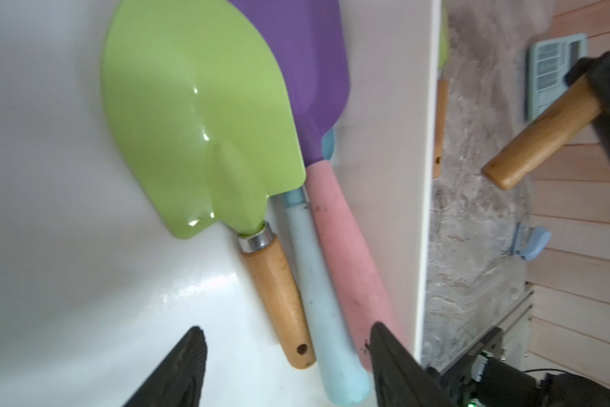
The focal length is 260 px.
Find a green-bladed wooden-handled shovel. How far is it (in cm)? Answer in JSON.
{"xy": [197, 114], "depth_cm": 10.7}
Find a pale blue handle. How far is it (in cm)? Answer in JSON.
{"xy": [320, 293], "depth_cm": 13.7}
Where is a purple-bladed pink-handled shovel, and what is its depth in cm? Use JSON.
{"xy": [300, 35], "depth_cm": 13.7}
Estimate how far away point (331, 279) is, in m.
0.14
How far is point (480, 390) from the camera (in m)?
0.35
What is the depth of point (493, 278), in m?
0.40
